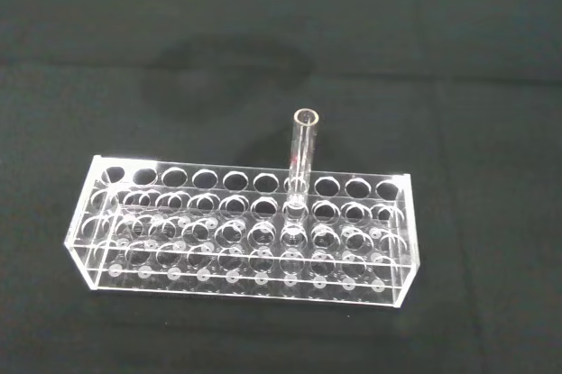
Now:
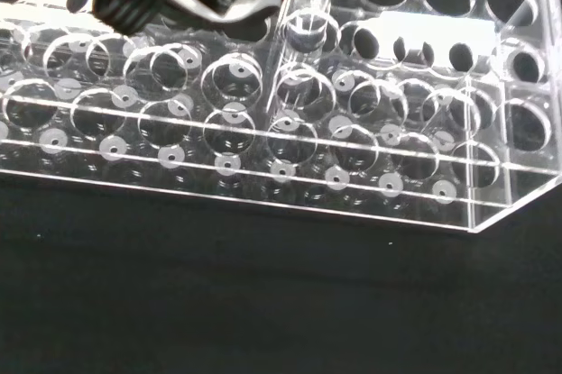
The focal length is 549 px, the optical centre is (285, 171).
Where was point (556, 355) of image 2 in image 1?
[446, 371]
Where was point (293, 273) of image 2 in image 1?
[299, 333]
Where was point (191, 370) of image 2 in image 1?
out of view
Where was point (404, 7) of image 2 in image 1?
[337, 196]
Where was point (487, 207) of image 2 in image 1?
[397, 290]
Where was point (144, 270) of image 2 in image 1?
[222, 335]
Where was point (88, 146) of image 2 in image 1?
[192, 272]
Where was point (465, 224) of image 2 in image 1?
[392, 302]
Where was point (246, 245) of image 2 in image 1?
[273, 320]
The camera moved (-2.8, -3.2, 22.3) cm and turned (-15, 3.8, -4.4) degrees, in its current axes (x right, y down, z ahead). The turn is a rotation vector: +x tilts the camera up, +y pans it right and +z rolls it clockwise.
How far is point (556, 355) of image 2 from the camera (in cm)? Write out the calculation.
In image 1: (446, 371)
Lens distortion: small
Corrected for the turn = (446, 371) rotated by (15, -3.8, 4.4) degrees = (390, 227)
Disparity in x = 390 - 556 = -166 px
Pixels from centre = 390 - 285 = 105 px
Depth = (focal length * move right - pixels from centre * move ahead) / disparity = (549 * (-2.8) - 105 * 22.3) / (-166) = (-1537.2 - 2341.5) / (-166) = -3878.7 / (-166) = 23.4 cm
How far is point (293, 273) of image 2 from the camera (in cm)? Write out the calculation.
In image 1: (299, 333)
Lens distortion: small
Corrected for the turn = (299, 333) rotated by (15, -3.8, 4.4) degrees = (256, 184)
Disparity in y = 184 - 273 = -89 px
Pixels from centre = 184 - 171 = 13 px
Depth = (focal length * move down - pixels from centre * move ahead) / disparity = (549 * (-3.2) - 13 * 22.3) / (-89) = (-1756.8 - 289.9) / (-89) = -2046.7 / (-89) = 23.0 cm
